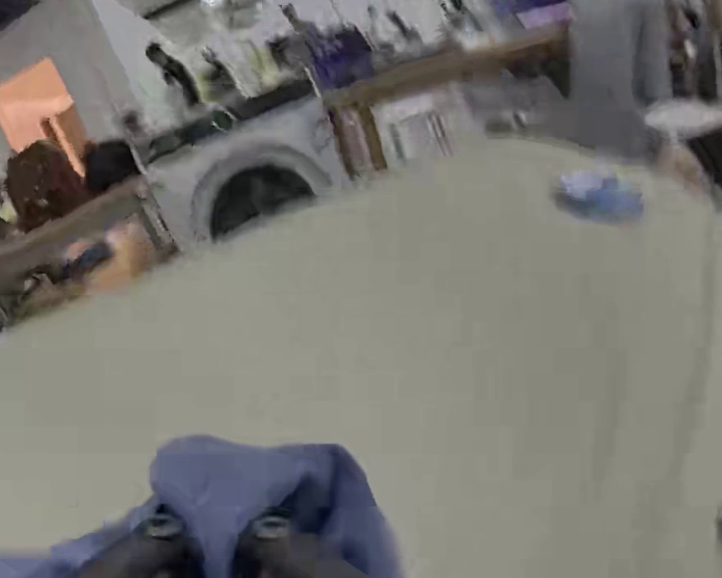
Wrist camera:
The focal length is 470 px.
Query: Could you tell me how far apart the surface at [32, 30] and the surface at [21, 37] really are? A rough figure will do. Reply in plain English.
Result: The direct distance between the surface at [32, 30] and the surface at [21, 37] works out to 18 centimeters.
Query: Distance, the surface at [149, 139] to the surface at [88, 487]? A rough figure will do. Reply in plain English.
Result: The direct distance between the surface at [149, 139] and the surface at [88, 487] works out to 112 centimeters.
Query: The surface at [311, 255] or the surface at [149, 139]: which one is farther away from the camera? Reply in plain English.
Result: Between the surface at [149, 139] and the surface at [311, 255], the one that lies farther from the camera is the surface at [149, 139].
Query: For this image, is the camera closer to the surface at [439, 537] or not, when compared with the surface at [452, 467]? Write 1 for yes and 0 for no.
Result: 1
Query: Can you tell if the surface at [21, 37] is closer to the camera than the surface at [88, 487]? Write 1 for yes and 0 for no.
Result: 0
